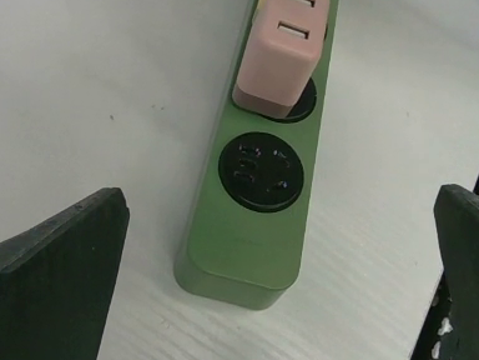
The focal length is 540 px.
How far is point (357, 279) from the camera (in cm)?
24.8
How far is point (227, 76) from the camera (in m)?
0.282
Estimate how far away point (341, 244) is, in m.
0.255
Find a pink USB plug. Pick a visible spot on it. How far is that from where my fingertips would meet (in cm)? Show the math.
Where the fingertips would meet: pixel (280, 198), depth ≈ 14.9 cm
Pink USB plug: pixel (285, 41), depth ≈ 20.2 cm
Forward = object depth − fingertip depth = 20.2 − 14.9 = 5.3 cm
Right of the fingertips ≈ 0.1 cm
Down from the fingertips ≈ -5.2 cm
Distance = √(forward² + right² + down²) = √(5.3² + 0.1² + (-5.2)²) = 7.4 cm
